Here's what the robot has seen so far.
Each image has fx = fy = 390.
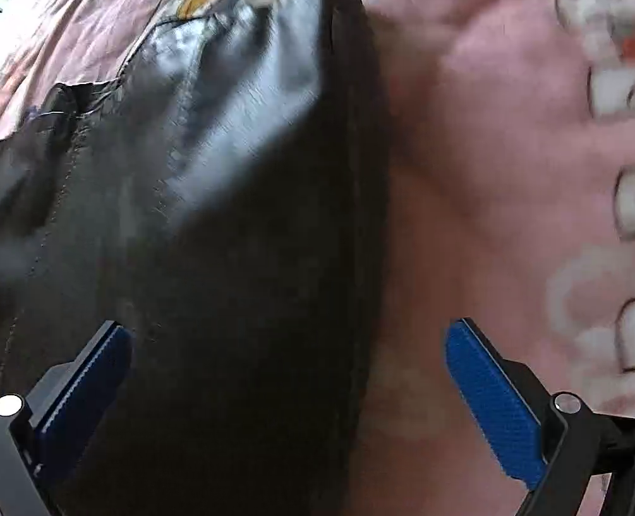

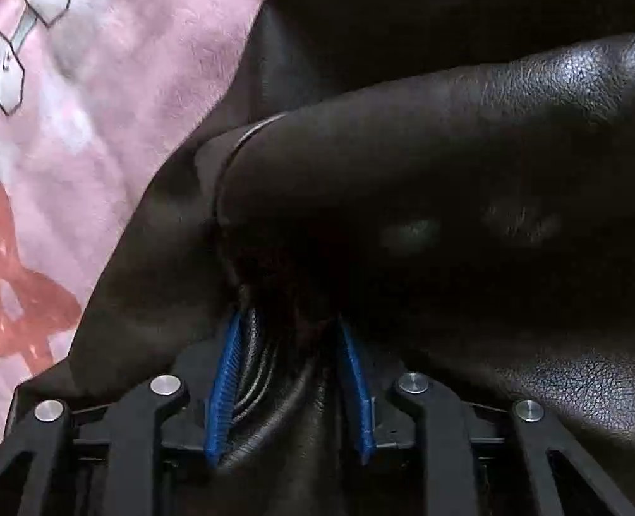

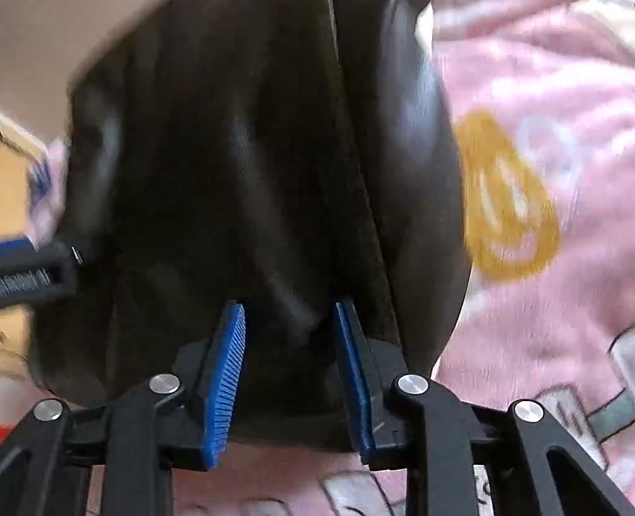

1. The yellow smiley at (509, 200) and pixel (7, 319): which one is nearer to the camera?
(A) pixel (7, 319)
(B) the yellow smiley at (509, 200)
B
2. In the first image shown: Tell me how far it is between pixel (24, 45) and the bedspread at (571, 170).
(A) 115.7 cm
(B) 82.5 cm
B
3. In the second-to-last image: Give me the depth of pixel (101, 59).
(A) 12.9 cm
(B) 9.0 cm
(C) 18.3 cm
A
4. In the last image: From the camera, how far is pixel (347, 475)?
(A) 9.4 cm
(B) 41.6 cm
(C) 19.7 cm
C
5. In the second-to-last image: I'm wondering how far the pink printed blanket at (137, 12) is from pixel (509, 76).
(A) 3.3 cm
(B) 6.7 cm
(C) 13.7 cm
C
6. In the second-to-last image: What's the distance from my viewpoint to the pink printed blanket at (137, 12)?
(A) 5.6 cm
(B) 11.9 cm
B
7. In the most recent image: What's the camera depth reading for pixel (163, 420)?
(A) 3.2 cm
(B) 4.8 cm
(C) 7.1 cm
C
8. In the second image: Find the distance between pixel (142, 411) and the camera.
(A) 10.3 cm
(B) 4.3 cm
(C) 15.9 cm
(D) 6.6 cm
D
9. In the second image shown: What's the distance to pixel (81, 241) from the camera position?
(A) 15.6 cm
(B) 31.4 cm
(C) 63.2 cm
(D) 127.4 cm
A
